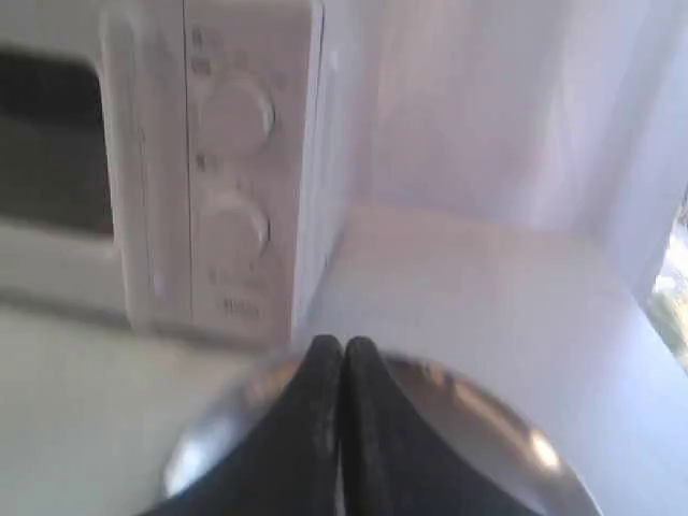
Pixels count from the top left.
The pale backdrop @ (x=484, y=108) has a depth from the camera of 76.9 cm.
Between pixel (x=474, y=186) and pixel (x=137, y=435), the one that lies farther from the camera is pixel (x=474, y=186).
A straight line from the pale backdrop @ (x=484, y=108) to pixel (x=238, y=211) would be 51.6 cm long.
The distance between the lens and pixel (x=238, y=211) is 36.8 cm.
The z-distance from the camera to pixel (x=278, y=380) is 34.1 cm.
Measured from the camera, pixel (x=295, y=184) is 36.9 cm away.
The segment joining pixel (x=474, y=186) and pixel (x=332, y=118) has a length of 43.9 cm.
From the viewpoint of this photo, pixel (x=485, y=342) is 49.3 cm away.
